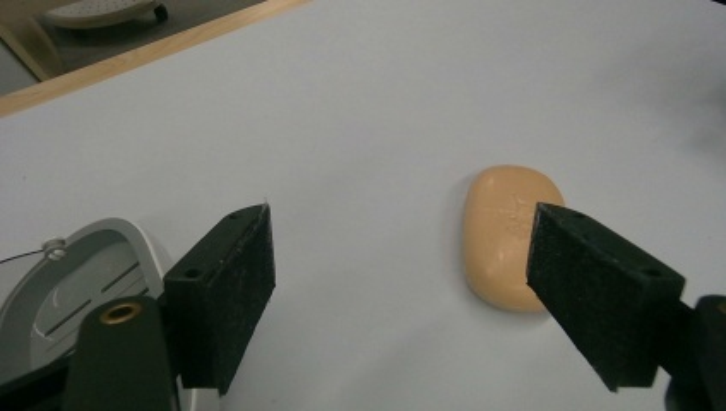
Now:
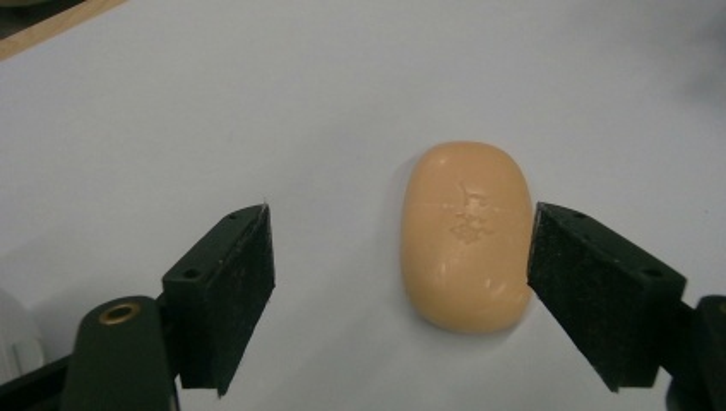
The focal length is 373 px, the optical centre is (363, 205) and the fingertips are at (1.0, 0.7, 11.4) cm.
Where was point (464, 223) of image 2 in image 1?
[517, 224]
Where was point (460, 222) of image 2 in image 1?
[513, 224]
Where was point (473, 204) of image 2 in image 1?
[523, 211]
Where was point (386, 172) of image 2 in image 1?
[445, 186]
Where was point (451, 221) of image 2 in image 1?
[506, 222]
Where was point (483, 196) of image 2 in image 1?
[530, 205]
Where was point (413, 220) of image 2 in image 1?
[473, 220]
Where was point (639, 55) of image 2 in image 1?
[653, 112]
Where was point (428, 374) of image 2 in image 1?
[485, 343]
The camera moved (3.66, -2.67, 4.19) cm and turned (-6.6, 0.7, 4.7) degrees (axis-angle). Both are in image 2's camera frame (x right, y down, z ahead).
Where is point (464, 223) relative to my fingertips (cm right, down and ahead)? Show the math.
In image 1: (517, 224)
Lens distortion: small
With the camera's turn undone = (517, 224) rotated by (6.6, -0.7, -4.7) degrees = (511, 169)
Shift in y = 169 - 223 = -54 px
Pixels from centre = 169 - 205 = -36 px
Depth = (focal length * move down - pixels from centre * move ahead) / shift = (373 * (-2.67) - (-36) * 4.19) / (-54) = (-995.91 - (-150.84)) / (-54) = -845.07 / (-54) = 15.6 cm
Right of the camera = (x - centre x) * depth / focal length = (464 - 363) * 15.6 / 373 = 4.2 cm
Down from the camera = (y - centre y) * depth / focal length = (223 - 205) * 15.6 / 373 = 0.8 cm
Offset = (right, down, depth) - fingertips = (4.2, 0.8, 15.6) - (1.0, 0.7, 11.4) = (3.2, 0.1, 4.2) cm
Between the fingers? no
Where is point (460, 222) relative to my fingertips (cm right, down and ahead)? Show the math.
In image 1: (513, 224)
Lens distortion: small
With the camera's turn undone = (513, 224) rotated by (6.6, -0.7, -4.7) degrees = (507, 169)
Shift in y = 169 - 222 = -53 px
Pixels from centre = 169 - 205 = -36 px
Depth = (focal length * move down - pixels from centre * move ahead) / shift = (373 * (-2.67) - (-36) * 4.19) / (-53) = (-995.91 - (-150.84)) / (-53) = -845.07 / (-53) = 15.9 cm
Right of the camera = (x - centre x) * depth / focal length = (460 - 363) * 15.9 / 373 = 4.1 cm
Down from the camera = (y - centre y) * depth / focal length = (222 - 205) * 15.9 / 373 = 0.7 cm
Offset = (right, down, depth) - fingertips = (4.1, 0.7, 15.9) - (1.0, 0.7, 11.4) = (3.1, 0.0, 4.5) cm
Between the fingers? no
